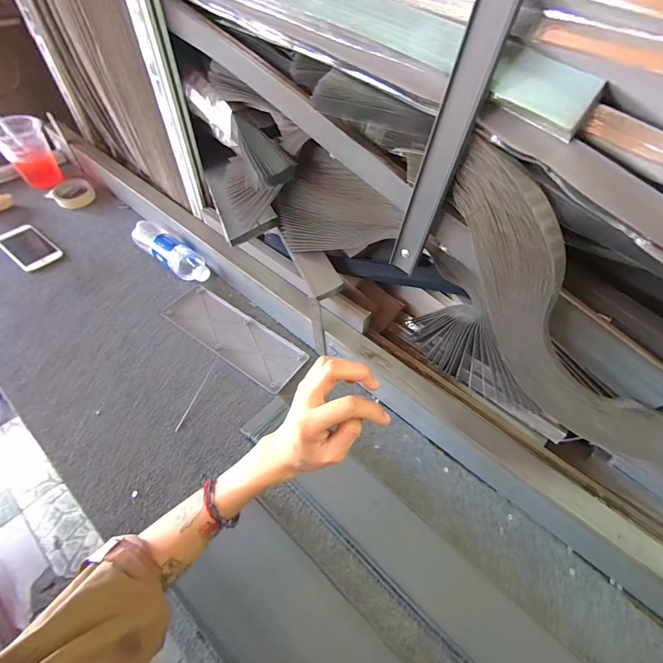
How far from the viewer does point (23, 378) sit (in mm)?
625

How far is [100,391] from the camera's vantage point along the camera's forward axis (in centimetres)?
61.3

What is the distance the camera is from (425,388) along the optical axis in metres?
0.551

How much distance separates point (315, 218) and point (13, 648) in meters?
0.512

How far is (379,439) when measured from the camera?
0.576 metres

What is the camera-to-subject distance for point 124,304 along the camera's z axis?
74.2cm

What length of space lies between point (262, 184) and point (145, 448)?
0.433 metres

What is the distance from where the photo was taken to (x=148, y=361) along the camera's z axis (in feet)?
2.138

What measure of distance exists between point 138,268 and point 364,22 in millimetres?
675

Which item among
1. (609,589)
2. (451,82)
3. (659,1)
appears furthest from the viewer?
(609,589)

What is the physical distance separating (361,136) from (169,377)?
49.8 cm

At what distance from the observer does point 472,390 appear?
55.9cm

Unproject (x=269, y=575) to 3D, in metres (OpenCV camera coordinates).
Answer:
(-0.080, 0.316, 0.462)

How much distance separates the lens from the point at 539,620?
445 mm

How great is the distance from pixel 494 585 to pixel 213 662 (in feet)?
1.161

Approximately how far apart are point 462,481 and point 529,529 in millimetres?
106

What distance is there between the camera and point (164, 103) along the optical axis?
59.8cm

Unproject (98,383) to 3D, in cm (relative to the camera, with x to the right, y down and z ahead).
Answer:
(-40.8, 9.1, 62.4)

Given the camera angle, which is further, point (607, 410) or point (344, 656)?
point (344, 656)

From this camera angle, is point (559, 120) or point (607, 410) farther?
point (607, 410)

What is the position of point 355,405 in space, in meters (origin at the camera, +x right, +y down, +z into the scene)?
(0.017, 0.054, 0.259)

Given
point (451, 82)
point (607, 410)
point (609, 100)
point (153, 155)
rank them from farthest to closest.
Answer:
point (153, 155), point (607, 410), point (451, 82), point (609, 100)

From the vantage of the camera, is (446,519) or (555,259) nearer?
(555,259)
